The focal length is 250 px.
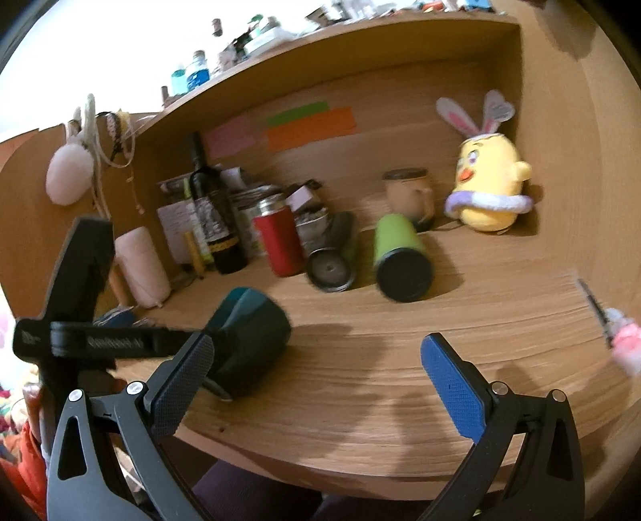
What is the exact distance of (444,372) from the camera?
3.26 inches

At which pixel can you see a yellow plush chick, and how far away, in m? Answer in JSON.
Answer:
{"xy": [488, 184], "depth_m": 0.303}

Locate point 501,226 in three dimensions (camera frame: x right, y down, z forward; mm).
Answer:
(310, -65, 324)

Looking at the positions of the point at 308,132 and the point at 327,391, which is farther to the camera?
the point at 308,132

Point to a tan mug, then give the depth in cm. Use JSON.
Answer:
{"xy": [408, 192], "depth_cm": 40.8}

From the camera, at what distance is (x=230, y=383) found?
0.16 metres

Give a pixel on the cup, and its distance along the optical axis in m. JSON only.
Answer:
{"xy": [250, 341], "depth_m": 0.187}

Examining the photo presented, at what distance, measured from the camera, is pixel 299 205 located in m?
0.50

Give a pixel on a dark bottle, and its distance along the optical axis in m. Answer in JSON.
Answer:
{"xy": [216, 216], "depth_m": 0.435}

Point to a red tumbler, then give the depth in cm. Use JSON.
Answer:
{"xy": [278, 240], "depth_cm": 37.7}

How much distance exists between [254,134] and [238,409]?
573mm

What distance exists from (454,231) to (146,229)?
1.934 ft

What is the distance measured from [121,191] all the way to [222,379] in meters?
0.49

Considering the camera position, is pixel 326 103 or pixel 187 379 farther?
pixel 326 103

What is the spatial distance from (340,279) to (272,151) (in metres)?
0.39

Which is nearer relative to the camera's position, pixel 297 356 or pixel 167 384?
pixel 167 384

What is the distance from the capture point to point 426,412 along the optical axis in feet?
0.45

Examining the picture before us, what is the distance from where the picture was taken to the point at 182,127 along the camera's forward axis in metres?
0.45

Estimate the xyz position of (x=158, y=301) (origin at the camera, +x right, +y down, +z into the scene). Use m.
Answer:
(-0.305, 0.069, 0.403)

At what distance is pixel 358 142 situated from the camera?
48.0cm

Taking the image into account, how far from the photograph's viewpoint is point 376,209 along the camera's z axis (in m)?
0.54

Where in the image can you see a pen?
(597, 308)

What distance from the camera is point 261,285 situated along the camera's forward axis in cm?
39.7
